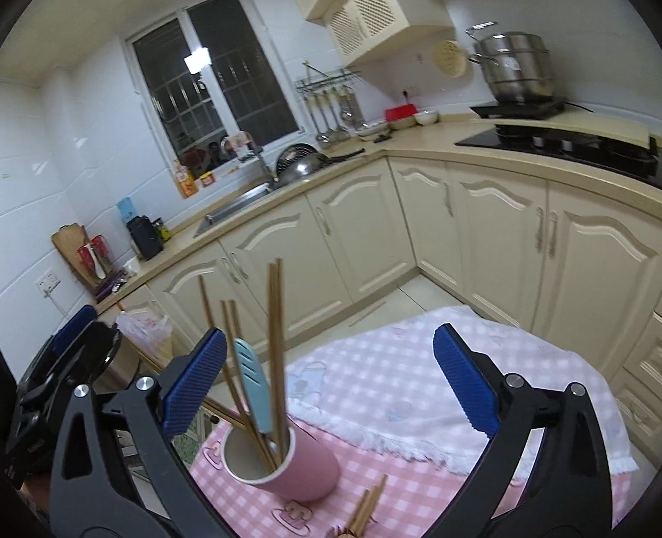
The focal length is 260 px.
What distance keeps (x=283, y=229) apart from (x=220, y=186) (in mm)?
698

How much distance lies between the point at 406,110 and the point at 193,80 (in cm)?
141.7

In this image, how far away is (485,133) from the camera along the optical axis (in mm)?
790

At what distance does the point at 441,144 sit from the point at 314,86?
40.08 inches

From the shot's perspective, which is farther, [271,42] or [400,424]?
[271,42]

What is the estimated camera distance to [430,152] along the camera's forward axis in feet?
2.762

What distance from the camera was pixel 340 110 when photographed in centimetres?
150.5

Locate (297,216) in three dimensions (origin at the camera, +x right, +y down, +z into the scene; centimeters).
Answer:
(-14.9, -23.0, 113.5)

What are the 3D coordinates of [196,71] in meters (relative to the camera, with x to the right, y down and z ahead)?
(-0.883, -1.268, 1.166)

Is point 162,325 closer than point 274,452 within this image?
No

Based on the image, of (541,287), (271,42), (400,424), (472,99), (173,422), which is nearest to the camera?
(173,422)

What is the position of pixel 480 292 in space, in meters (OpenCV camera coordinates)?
(0.646, 0.109, 0.998)

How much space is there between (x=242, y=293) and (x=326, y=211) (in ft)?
1.806

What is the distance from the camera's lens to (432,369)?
30.0cm

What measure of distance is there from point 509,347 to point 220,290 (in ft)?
3.779

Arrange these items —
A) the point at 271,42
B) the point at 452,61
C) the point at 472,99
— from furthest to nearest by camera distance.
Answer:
the point at 271,42 > the point at 472,99 > the point at 452,61

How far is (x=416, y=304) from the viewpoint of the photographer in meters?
1.367

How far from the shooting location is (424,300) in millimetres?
1368

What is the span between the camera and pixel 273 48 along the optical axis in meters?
1.212

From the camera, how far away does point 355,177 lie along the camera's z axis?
1150 mm

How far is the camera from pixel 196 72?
1.170 metres

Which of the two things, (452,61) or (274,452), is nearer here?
(274,452)

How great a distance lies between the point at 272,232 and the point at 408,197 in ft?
2.143
